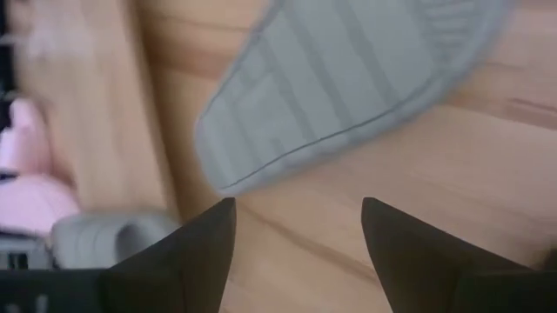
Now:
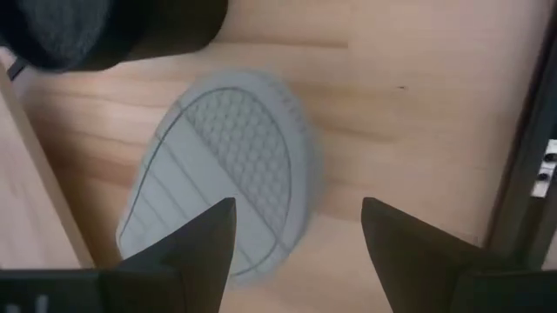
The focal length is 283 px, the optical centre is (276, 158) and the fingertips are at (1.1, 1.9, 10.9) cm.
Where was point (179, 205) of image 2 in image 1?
[309, 42]
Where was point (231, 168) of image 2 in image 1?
out of view
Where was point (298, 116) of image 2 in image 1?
out of view
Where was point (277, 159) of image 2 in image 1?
out of view
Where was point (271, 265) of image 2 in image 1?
[422, 105]
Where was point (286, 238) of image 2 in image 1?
[457, 65]
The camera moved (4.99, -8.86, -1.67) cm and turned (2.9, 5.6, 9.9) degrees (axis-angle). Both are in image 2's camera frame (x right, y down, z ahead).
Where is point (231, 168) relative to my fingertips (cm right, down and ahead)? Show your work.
Match in image 1: out of view, so can't triangulate
Depth by eye ≈ 14.4 cm
Right of the camera = (x - centre x) · depth / focal length = (231 - 276) · 14.4 / 283 = -2.3 cm
Down from the camera = (y - centre y) · depth / focal length = (168 - 158) · 14.4 / 283 = 0.5 cm
From the fingertips = (right, down, depth) - fingertips = (-2.3, 0.5, 14.4) - (1.1, 1.9, 10.9) = (-3.4, -1.4, 3.5) cm
Between the fingers? no
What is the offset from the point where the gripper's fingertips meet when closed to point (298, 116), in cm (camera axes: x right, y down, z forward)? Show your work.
Match in image 1: out of view, so can't triangulate
Depth by eye ≈ 13.2 cm
Right of the camera = (x - centre x) · depth / focal length = (298 - 276) · 13.2 / 283 = 1.0 cm
Down from the camera = (y - centre y) · depth / focal length = (116 - 158) · 13.2 / 283 = -2.0 cm
From the fingertips = (right, down, depth) - fingertips = (1.0, -2.0, 13.2) - (1.1, 1.9, 10.9) = (-0.1, -3.9, 2.3) cm
Between the fingers? no
